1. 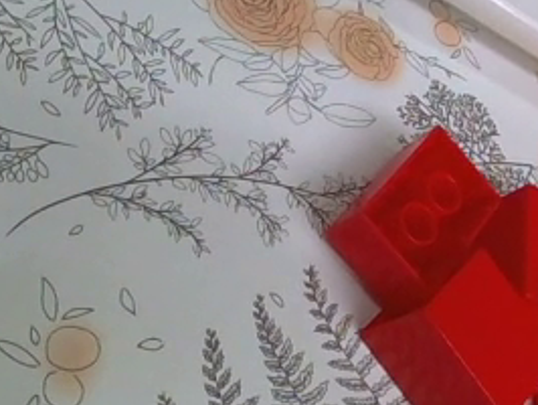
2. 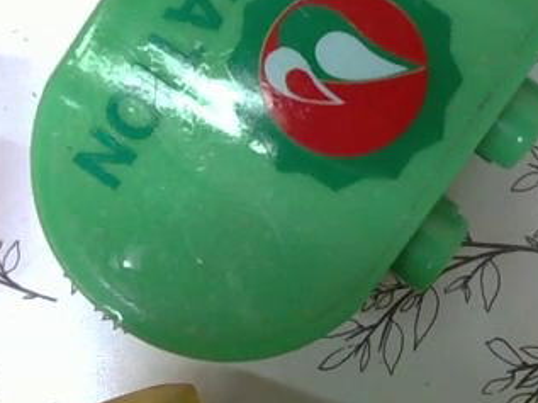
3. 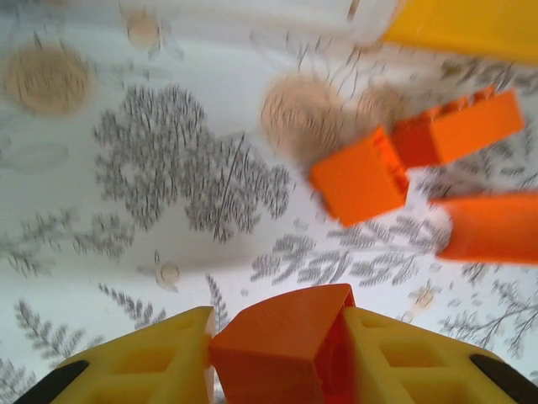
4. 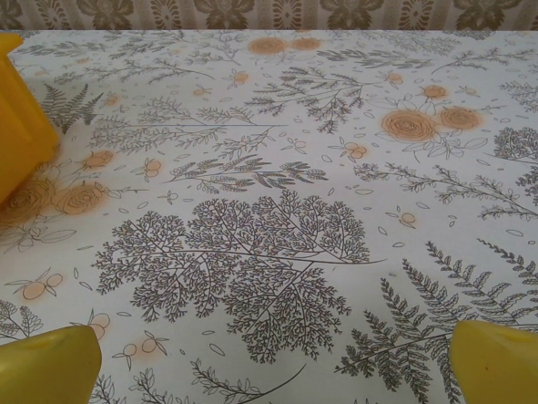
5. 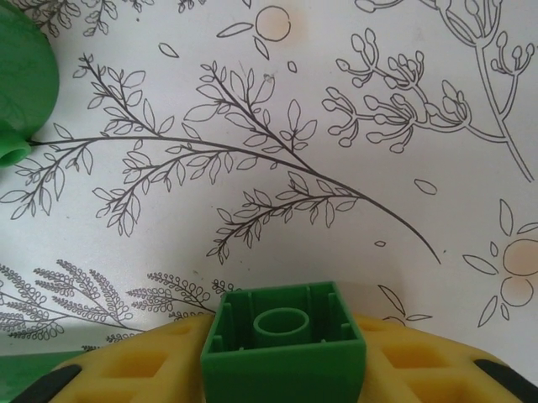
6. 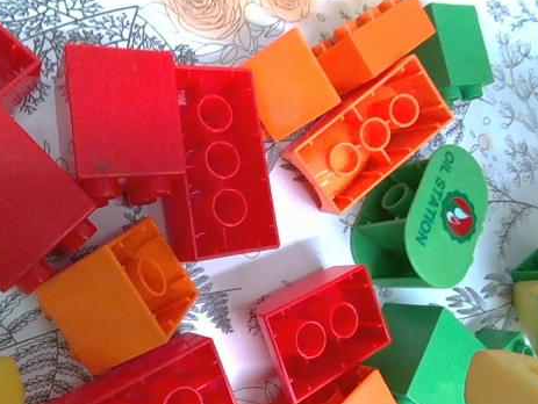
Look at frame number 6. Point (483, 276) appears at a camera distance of 24.2 centimeters.
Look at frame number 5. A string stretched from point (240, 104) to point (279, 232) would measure 3.6 centimeters.
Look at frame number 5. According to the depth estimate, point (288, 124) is 8.7 centimeters from the camera.
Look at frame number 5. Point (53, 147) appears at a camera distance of 8.7 centimeters.
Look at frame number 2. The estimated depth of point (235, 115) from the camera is 6.4 centimeters.
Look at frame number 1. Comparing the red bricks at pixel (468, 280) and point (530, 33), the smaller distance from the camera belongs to the red bricks at pixel (468, 280).
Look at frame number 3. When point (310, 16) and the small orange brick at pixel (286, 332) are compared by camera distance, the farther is point (310, 16).
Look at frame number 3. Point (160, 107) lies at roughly 13.8 centimeters from the camera.
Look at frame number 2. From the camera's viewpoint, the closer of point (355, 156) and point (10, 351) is point (355, 156).
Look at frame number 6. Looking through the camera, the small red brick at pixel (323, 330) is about 16.0 centimeters away.
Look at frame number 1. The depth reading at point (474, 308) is 21.4 centimeters.
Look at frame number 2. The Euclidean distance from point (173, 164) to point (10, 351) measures 5.8 centimeters.
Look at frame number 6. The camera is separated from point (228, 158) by 15.3 centimeters.
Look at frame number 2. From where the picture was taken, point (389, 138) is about 6.1 centimeters away.
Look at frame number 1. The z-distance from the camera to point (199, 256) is 21.6 centimeters.
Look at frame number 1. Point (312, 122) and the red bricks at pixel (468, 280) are 7.1 centimeters apart.
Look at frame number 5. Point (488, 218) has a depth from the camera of 9.0 centimeters.
